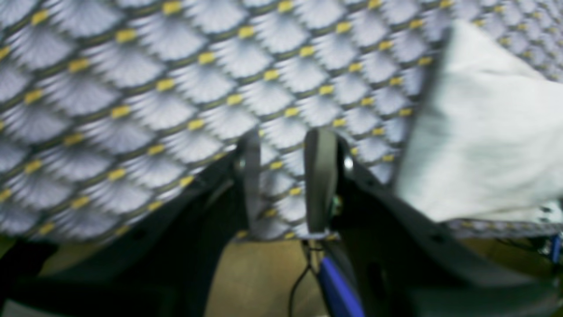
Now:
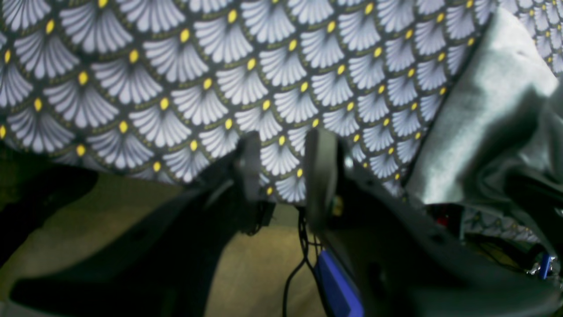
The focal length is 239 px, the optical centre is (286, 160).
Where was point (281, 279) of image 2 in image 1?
[295, 277]
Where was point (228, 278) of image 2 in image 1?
[243, 281]
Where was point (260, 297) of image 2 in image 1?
[276, 297]
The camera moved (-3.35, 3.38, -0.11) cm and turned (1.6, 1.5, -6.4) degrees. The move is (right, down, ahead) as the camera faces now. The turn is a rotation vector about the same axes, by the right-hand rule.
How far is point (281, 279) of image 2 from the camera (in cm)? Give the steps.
In image 1: (295, 277)
Lens distortion: small
Without the rotation = (295, 277) rotated by (-1.6, -1.5, 6.4) degrees = (275, 285)
Shift in x = 275 − 281 = -6 px, too small to triangulate
Estimated depth ≈ 132.3 cm
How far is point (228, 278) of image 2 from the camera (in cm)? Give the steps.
In image 1: (243, 281)
Lens distortion: small
Without the rotation = (243, 281) rotated by (-1.6, -1.5, 6.4) degrees = (222, 284)
Shift in x = 222 − 228 = -6 px, too small to triangulate
Estimated depth ≈ 124.2 cm
